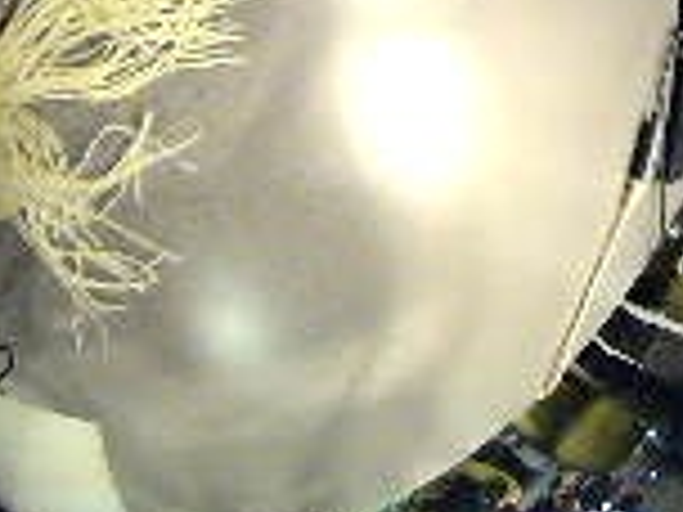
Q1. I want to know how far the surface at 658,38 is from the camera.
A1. About 19.4 centimeters.

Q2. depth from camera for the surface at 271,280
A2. About 14.5 centimeters.

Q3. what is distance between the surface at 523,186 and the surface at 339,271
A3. About 11.7 centimeters.

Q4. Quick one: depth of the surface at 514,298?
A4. About 23.6 centimeters.

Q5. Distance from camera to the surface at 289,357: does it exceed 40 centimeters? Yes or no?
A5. No.

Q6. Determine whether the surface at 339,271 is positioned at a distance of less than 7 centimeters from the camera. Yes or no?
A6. No.

